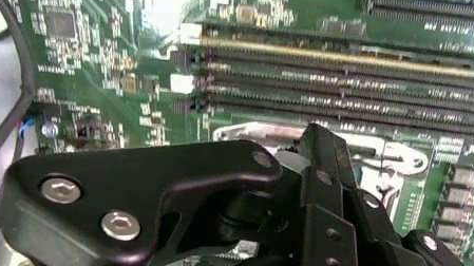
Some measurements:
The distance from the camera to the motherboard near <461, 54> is 7 in.
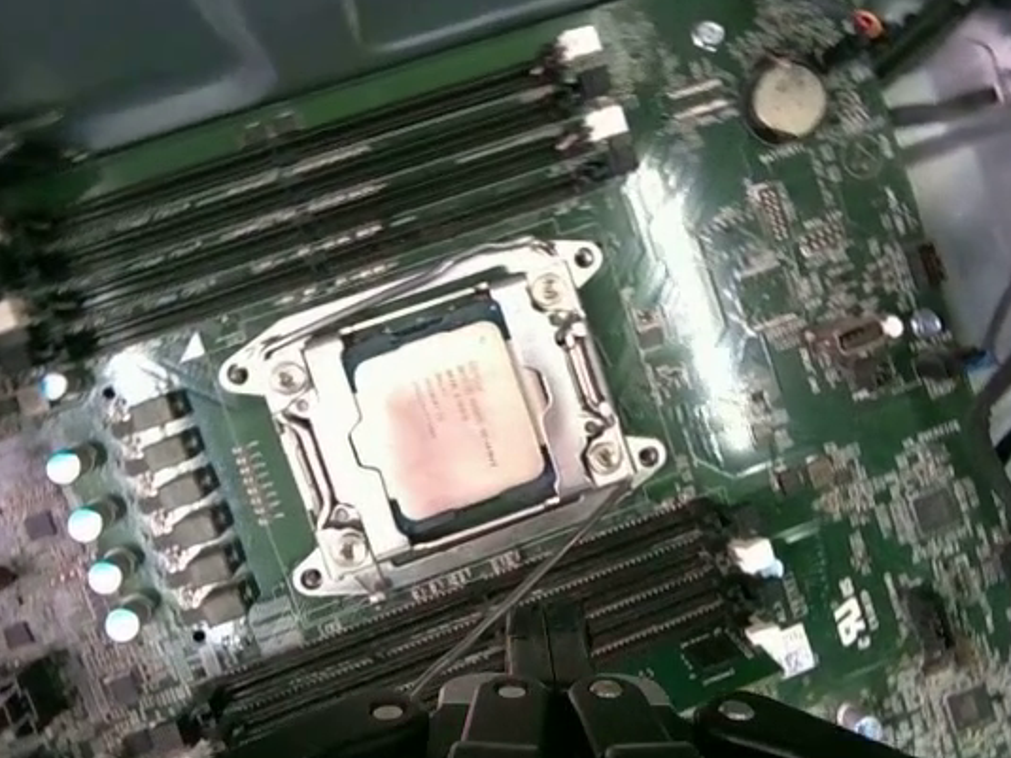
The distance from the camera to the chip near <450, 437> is 8 in.
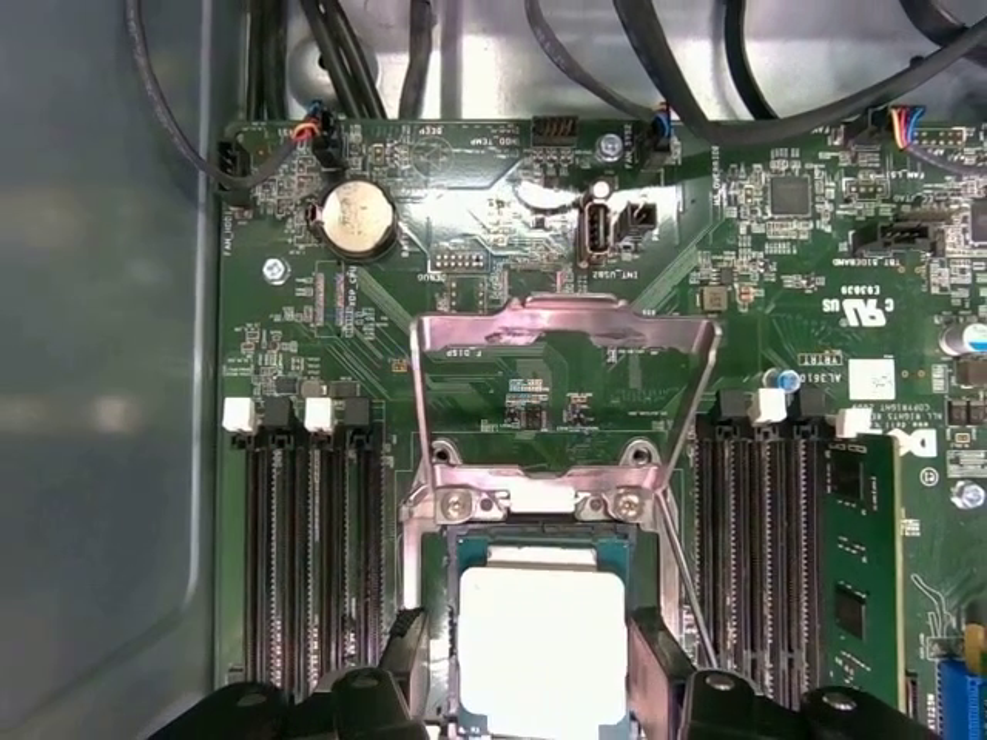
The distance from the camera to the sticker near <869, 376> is 7 in.
